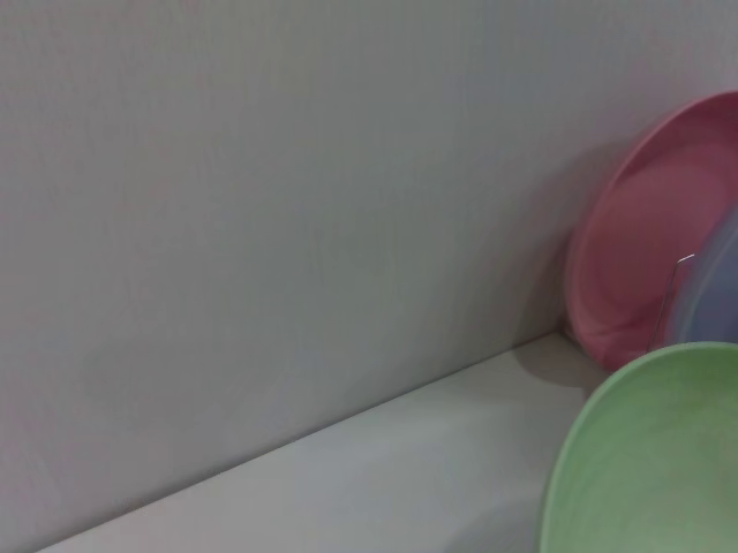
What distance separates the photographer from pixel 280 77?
0.303 m

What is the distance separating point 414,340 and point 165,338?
0.524ft

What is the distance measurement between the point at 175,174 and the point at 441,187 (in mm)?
144

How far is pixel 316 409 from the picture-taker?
1.425ft

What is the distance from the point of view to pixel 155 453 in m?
0.391

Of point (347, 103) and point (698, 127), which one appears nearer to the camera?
point (347, 103)

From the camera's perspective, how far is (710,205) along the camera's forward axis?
0.463 m

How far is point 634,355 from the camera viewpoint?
0.444m

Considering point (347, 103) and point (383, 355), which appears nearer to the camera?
point (347, 103)

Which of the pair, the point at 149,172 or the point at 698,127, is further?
the point at 698,127

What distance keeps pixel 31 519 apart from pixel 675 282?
40.4cm

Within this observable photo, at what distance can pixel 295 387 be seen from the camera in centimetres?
41.4

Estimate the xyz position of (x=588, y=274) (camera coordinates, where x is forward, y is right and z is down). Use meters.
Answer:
(0.435, 0.140, -0.003)

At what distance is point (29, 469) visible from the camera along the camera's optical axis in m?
0.357

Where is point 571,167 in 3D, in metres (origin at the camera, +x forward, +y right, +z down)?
(0.423, 0.126, -0.067)

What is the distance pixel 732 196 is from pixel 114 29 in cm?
39.5

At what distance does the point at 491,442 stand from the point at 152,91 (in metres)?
0.283

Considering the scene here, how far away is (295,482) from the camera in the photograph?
419mm

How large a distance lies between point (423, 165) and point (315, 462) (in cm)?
19.3

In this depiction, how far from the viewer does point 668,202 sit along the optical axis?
449 millimetres

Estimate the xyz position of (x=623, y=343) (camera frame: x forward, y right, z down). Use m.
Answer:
(0.444, 0.164, 0.040)
